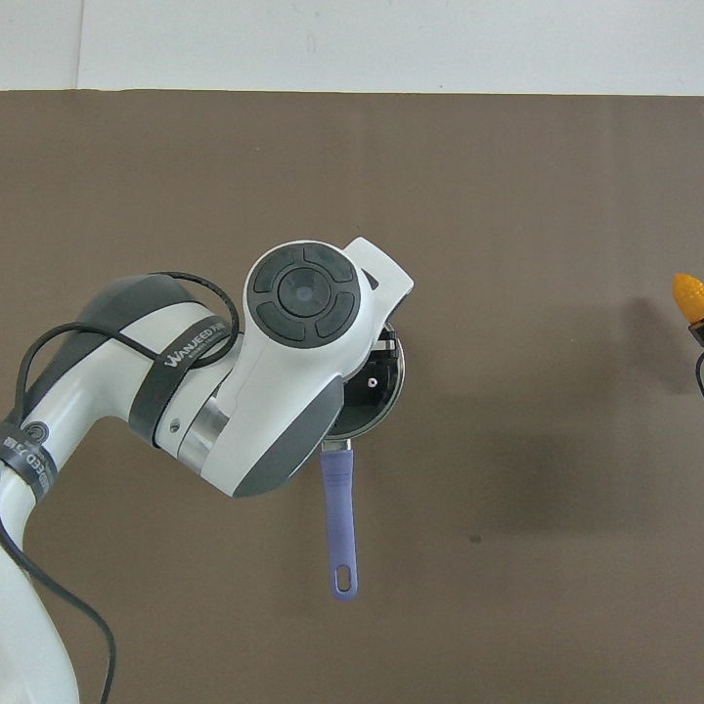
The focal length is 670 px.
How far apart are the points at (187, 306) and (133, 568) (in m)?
0.527
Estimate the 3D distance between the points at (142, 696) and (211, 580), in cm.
15.8
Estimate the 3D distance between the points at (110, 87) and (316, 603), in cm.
74.5
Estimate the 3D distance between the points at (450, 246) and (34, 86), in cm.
61.8
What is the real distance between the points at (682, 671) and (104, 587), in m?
0.726
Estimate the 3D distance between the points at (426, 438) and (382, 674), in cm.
29.4
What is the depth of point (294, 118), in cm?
92.8
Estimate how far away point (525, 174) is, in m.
0.922
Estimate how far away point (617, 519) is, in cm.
85.5
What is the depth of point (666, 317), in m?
0.888
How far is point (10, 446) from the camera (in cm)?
39.2
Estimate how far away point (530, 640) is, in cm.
83.2
